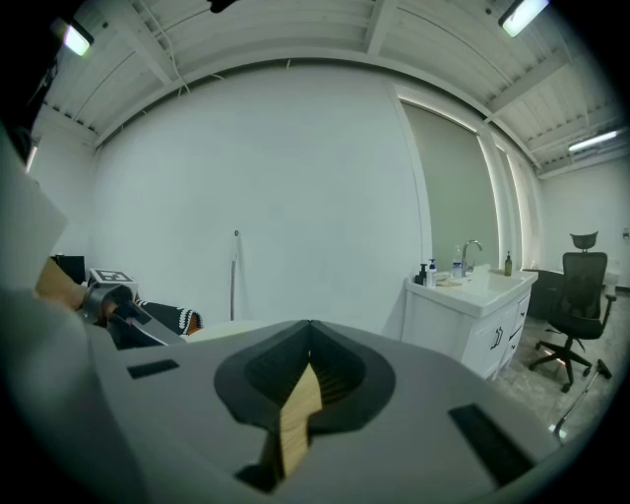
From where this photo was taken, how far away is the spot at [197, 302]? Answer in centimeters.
79 cm

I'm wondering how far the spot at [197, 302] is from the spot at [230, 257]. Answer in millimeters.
405 mm

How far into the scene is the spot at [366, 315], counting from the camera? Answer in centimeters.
81 cm

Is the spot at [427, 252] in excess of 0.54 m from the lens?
yes

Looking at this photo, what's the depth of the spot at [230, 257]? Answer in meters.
0.79 m

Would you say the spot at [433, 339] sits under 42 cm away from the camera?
no

